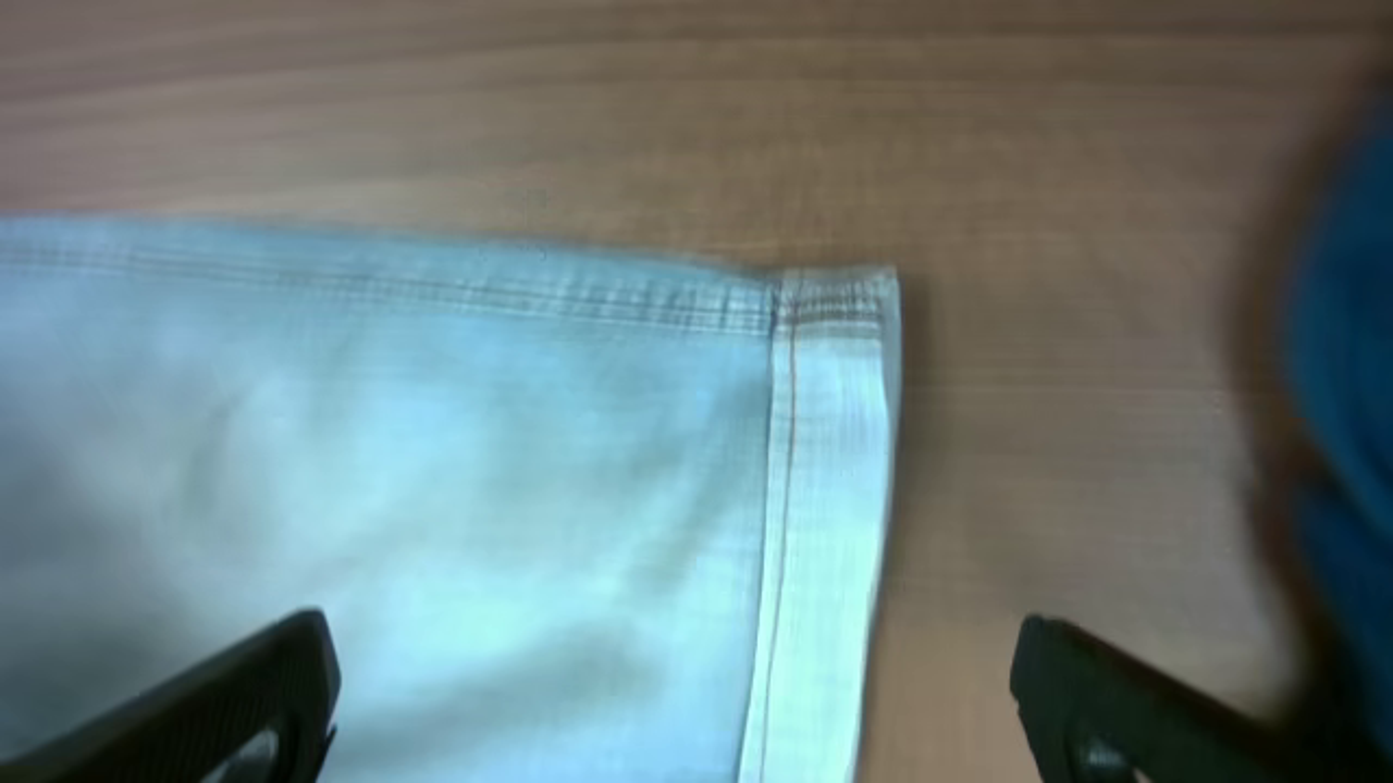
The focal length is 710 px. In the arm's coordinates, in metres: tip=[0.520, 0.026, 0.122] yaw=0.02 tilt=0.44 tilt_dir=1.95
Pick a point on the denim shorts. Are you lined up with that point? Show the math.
Denim shorts: pixel (525, 449)
Spot straight below the gripper: (758, 492)
Error right in the image ≈ -0.079 m
Error up in the image ≈ 0.012 m
Image right, in the arm's axes = (cos(yaw), sin(yaw)) = (cos(0.02), sin(0.02)) = (1.000, 0.020)
Image up, in the arm's axes = (-sin(yaw), cos(yaw)) = (-0.020, 1.000)
Move = error right · image right + error up · image up = -0.079 · (1.000, 0.020) + 0.012 · (-0.020, 1.000) = (-0.079, 0.010) m
Target = tip + move = (0.520, 0.026) + (-0.079, 0.010) = (0.441, 0.036) m
Distance to move = √((-0.079)² + 0.010²) = 0.080 m
Lined up (within 0.02 m)? 0.080 ≥ 0.02, so no
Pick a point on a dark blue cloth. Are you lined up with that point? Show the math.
Dark blue cloth: pixel (1341, 296)
Spot straight below the gripper: (758, 492)
Error right in the image ≈ 0.148 m
Error up in the image ≈ 0.057 m
Image right, in the arm's axes = (cos(yaw), sin(yaw)) = (cos(0.02), sin(0.02)) = (1.000, 0.020)
Image up, in the arm's axes = (-sin(yaw), cos(yaw)) = (-0.020, 1.000)
Move = error right · image right + error up · image up = 0.148 · (1.000, 0.020) + 0.057 · (-0.020, 1.000) = (0.147, 0.060) m
Target = tip + move = (0.520, 0.026) + (0.147, 0.060) = (0.667, 0.086) m
Distance to move = √(0.147² + 0.060²) = 0.159 m
Lined up (within 0.02 m)? 0.159 ≥ 0.02, so no
